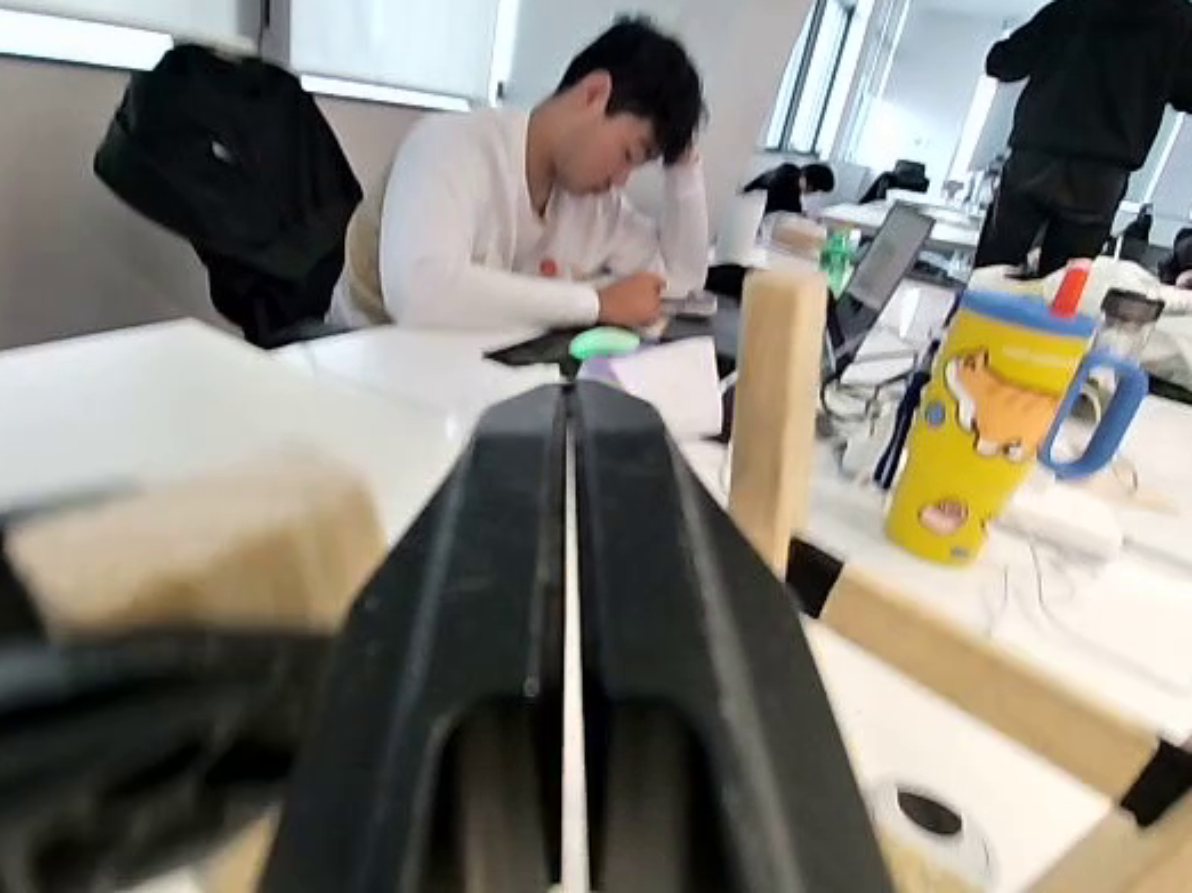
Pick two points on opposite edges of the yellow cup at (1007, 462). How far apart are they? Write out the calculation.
True span ≈ 19.5 cm
Opposite edges: (971, 560), (1061, 318)
Span in pixels = √((1061 - 971)² + (560 - 318)²) = 258 px
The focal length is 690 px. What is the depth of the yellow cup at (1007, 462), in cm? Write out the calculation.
Depth = focal length × true span / span in pixels = 690 × 19.5 / 258 = 52.2 cm
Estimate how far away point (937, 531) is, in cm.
53.2
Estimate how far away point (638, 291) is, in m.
1.024
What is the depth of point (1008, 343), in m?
0.475
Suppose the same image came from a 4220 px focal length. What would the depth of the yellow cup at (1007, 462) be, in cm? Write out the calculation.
Depth = focal length × true span / span in pixels = 4220 × 19.5 / 258 = 319.0 cm
